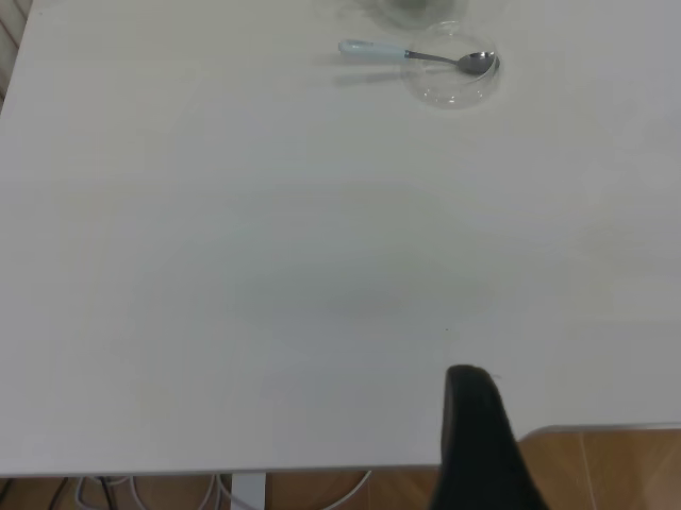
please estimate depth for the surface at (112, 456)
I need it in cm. 43.8
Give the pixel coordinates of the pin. not visible
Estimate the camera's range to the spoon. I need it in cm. 58.8
